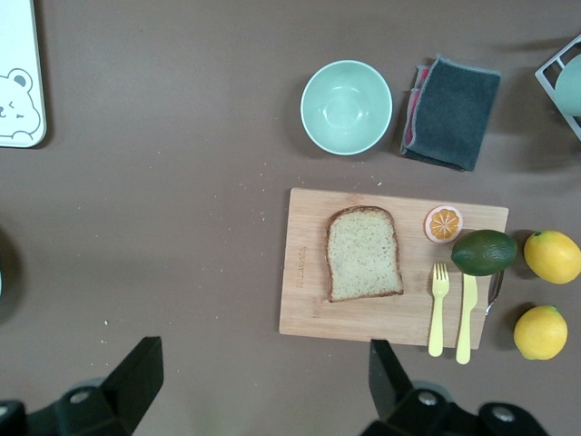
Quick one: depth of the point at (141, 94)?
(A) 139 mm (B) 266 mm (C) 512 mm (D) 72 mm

(C) 512 mm

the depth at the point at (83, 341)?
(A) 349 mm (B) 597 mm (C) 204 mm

(B) 597 mm

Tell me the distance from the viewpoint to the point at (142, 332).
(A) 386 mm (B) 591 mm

(B) 591 mm

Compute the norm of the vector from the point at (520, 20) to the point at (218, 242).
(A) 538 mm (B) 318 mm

(A) 538 mm

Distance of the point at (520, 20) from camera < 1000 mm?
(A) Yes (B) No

(A) Yes

